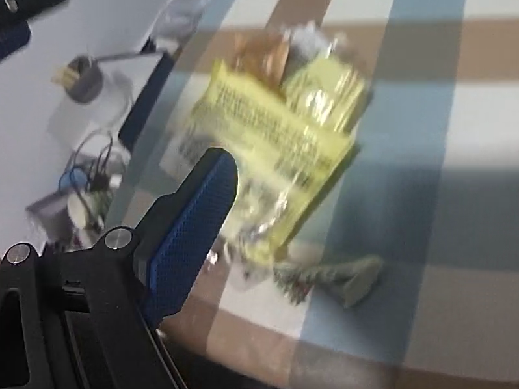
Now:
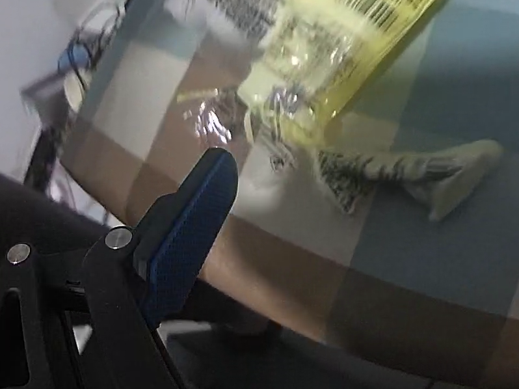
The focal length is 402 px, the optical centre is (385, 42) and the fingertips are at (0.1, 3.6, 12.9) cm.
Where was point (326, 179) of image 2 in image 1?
[277, 284]
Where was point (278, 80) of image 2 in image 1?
[243, 223]
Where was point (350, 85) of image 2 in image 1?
[288, 225]
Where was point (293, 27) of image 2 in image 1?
[249, 188]
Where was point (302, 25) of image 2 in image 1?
[255, 186]
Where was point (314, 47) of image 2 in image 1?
[263, 201]
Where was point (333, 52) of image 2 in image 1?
[275, 204]
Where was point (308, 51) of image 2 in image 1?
[259, 203]
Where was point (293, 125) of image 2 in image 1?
[255, 251]
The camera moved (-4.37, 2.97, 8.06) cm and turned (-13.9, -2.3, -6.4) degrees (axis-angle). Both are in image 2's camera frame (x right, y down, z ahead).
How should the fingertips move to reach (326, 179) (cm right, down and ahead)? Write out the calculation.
Match in image 1: (277, 284)
Lens distortion: too large to triangulate
Depth by eye ≈ 14.8 cm
Right of the camera ≈ -2.3 cm
Down from the camera ≈ 5.3 cm
Offset = (right, down, depth) - fingertips = (-2.3, 5.3, 14.8) - (0.1, 3.6, 12.9) = (-2.4, 1.7, 1.9) cm
If I closed now, would that point be between the fingertips? no
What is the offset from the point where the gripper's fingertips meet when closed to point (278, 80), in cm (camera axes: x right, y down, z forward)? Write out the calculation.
Match in image 1: (243, 223)
Lens distortion: too large to triangulate
Depth by eye ≈ 15.9 cm
Right of the camera = (x - centre x) · depth / focal length = (278 - 385) · 15.9 / 402 = -4.2 cm
Down from the camera = (y - centre y) · depth / focal length = (80 - 42) · 15.9 / 402 = 1.5 cm
Offset = (right, down, depth) - fingertips = (-4.2, 1.5, 15.9) - (0.1, 3.6, 12.9) = (-4.3, -2.1, 3.0) cm
If I closed now, would that point be between the fingertips? no
